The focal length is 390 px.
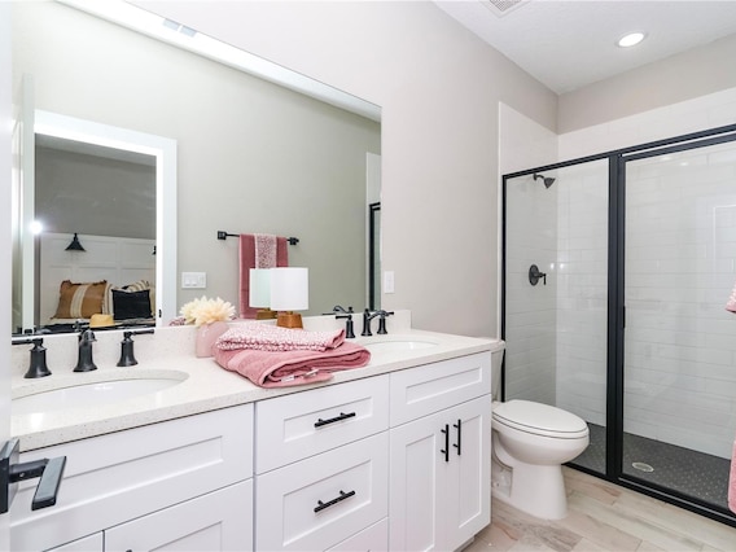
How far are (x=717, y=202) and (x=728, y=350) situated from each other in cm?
84

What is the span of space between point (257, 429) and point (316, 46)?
1471mm

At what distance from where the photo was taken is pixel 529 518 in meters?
1.81

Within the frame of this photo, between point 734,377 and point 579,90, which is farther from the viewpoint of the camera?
point 579,90

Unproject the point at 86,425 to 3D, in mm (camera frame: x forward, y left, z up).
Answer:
(721, 500, -267)

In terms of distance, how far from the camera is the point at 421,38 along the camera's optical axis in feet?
6.57

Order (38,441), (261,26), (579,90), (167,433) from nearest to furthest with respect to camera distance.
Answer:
1. (38,441)
2. (167,433)
3. (261,26)
4. (579,90)

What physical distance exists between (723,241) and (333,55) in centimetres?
230

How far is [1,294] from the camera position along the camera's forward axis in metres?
0.51

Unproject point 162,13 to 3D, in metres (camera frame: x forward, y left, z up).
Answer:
(1.27, 0.65, 0.83)

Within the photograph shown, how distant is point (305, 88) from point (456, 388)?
1.32 meters

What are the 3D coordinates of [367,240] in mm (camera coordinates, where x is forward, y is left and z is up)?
(1808, 0, 164)

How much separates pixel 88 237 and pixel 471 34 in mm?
2226

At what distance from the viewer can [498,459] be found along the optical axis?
1.99 m

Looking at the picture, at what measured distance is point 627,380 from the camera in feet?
7.35

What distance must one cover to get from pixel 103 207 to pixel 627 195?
99.0 inches

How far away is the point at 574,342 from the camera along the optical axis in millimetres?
2682

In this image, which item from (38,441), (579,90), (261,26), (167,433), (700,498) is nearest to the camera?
(38,441)

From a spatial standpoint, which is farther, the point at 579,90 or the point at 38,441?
the point at 579,90

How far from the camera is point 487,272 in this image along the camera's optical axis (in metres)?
2.42

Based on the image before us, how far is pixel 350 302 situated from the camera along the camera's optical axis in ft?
5.75

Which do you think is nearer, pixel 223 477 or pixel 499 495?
pixel 223 477

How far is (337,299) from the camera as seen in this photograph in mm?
1716
